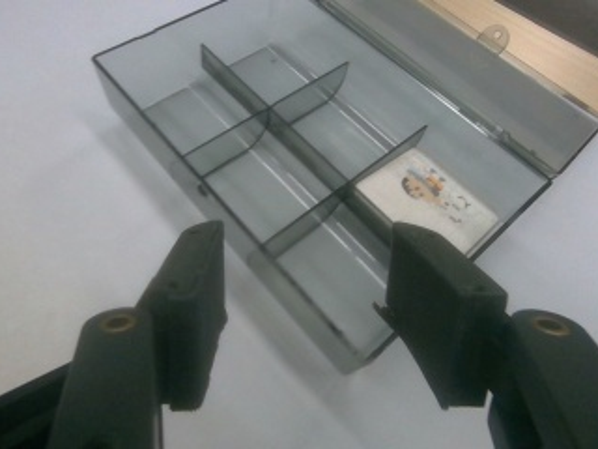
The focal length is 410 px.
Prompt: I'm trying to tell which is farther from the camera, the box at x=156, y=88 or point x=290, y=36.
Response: Point x=290, y=36

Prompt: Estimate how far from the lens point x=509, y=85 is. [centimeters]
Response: 27.8 centimeters

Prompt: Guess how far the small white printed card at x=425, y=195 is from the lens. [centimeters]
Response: 20.4 centimeters

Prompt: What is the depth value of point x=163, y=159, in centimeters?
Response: 19.6 centimeters

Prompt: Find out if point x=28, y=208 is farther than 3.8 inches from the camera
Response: Yes

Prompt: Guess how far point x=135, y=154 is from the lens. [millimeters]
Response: 215 millimeters

